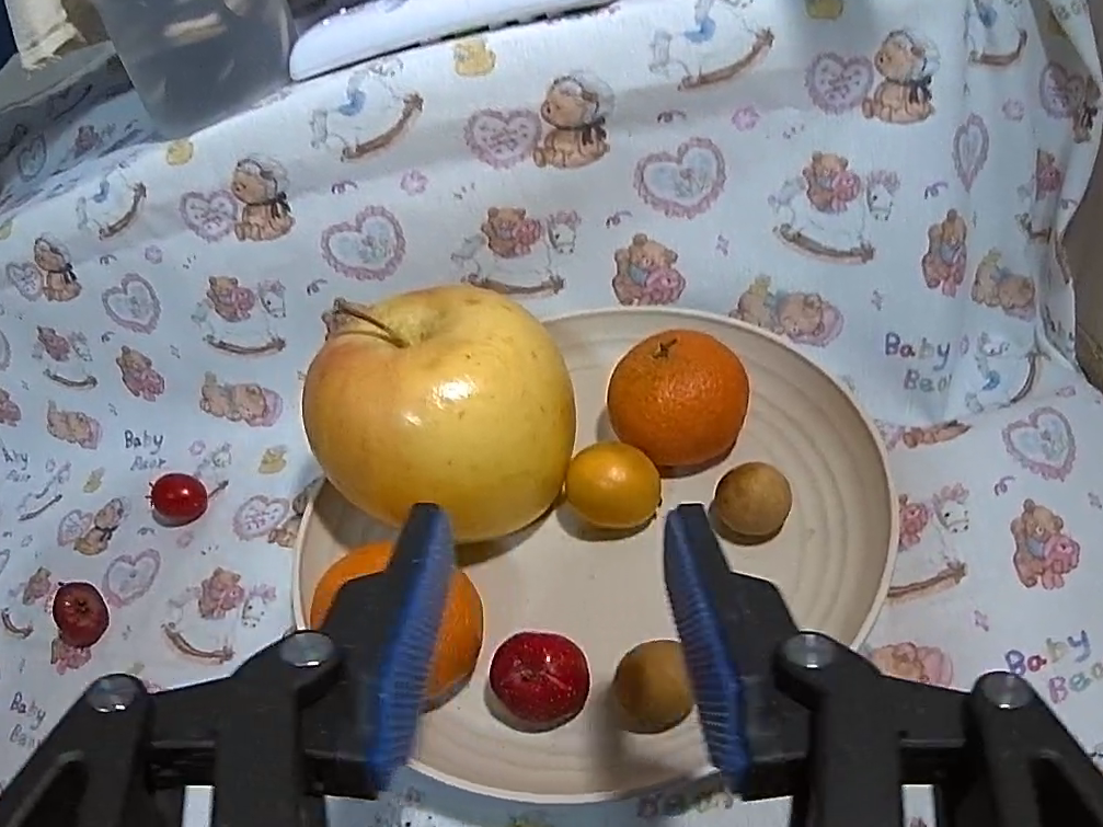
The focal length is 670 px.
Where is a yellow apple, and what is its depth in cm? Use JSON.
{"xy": [439, 410], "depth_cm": 18.7}
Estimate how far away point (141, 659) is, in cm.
21.1
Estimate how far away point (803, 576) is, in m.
0.188
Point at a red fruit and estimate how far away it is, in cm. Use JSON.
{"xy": [540, 678], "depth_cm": 16.3}
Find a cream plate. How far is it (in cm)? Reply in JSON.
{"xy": [823, 421], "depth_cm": 22.2}
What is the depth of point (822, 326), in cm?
27.2
